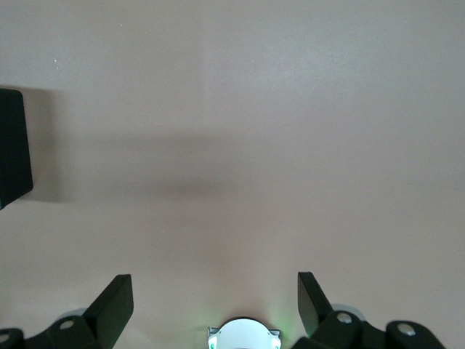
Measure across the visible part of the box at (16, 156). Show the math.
Physical size ≈ 22.2 cm
Endpoints: (16, 90), (16, 199)
Size in pixels = 199 - 90 = 109 px
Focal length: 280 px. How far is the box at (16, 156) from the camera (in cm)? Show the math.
Distance = focal length * physical size / size in pixels = 280 * 22.2 / 109 = 57.0 cm
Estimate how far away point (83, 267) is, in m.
0.700
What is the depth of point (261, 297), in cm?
70.3
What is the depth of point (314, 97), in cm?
56.5
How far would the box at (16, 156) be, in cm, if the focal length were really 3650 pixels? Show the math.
Distance = focal length * physical size / size in pixels = 3650 * 22.2 / 109 = 743.4 cm
